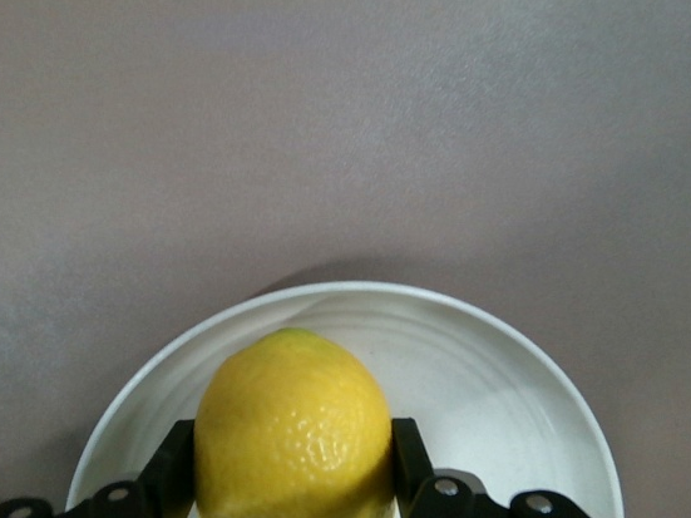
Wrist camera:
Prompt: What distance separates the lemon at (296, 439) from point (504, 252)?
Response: about 0.111m

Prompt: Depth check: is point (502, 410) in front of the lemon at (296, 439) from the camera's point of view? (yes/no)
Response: no

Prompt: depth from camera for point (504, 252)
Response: about 0.190m

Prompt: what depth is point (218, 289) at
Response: about 0.182m

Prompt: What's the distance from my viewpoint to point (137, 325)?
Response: about 0.181m

